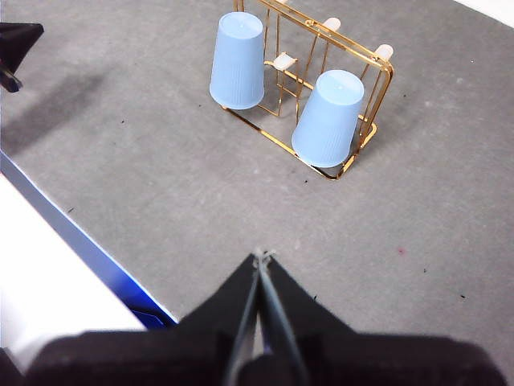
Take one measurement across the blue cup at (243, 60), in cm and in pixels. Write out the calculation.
Physical size: about 6.5 cm
Opposite edges: (213, 60), (263, 60)
Size in pixels = 263 - 213 = 50 px
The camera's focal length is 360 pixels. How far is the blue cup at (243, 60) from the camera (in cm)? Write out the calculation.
Distance from the camera = focal length * physical size / size in pixels = 360 * 6.5 / 50 = 46.8 cm
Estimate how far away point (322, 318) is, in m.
0.086
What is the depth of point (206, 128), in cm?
56.2
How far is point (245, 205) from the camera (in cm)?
50.6
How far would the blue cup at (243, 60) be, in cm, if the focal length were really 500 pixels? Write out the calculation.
Distance from the camera = focal length * physical size / size in pixels = 500 * 6.5 / 50 = 65.0 cm
